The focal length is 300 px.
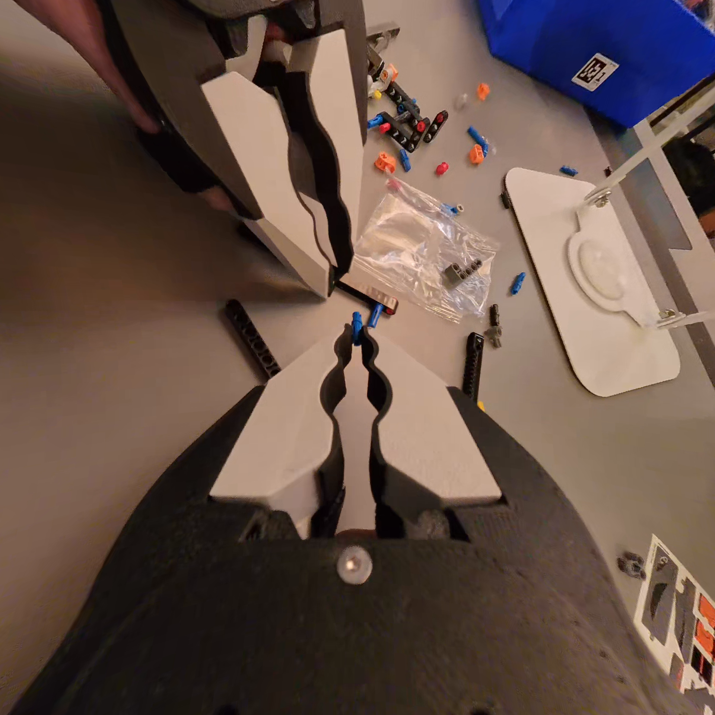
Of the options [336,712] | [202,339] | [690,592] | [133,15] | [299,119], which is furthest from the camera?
[690,592]

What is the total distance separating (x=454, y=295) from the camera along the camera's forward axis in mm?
217

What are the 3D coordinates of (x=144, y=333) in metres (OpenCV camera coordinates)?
(-0.099, -0.011, 0.140)

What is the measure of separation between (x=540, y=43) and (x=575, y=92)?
9.5cm

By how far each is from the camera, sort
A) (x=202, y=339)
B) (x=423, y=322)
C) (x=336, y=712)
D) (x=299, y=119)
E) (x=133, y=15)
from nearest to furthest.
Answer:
(x=336, y=712) < (x=133, y=15) < (x=299, y=119) < (x=202, y=339) < (x=423, y=322)

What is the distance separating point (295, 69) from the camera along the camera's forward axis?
11.5 centimetres

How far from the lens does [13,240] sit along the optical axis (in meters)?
0.130

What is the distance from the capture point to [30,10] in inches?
3.46

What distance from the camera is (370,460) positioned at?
0.263 feet

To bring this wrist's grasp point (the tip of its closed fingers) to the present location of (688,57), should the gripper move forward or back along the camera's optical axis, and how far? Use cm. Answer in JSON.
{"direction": "forward", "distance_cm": 19.4}

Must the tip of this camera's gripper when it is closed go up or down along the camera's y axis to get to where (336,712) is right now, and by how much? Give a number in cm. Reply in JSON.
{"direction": "down", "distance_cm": 5.8}

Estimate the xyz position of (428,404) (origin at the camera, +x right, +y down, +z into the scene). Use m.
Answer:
(0.021, 0.014, 0.088)

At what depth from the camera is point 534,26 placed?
0.317 metres

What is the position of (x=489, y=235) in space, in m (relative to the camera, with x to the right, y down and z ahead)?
(0.112, -0.103, 0.254)

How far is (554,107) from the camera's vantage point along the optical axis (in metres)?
0.370

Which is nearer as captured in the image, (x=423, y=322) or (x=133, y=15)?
(x=133, y=15)

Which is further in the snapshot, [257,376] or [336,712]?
[257,376]

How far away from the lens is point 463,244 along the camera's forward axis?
23.6 cm

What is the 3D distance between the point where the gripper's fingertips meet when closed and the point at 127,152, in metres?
0.155

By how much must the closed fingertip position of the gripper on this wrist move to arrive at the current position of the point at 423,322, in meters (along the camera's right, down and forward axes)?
(0.044, -0.009, 0.050)

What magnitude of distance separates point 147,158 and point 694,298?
56.5cm

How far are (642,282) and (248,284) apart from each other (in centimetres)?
39.7

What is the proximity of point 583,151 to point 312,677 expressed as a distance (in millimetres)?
522

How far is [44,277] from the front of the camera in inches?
5.15

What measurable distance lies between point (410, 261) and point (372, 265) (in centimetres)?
3.0

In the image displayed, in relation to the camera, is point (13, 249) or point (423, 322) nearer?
point (13, 249)

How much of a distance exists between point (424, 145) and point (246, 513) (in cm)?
29.9
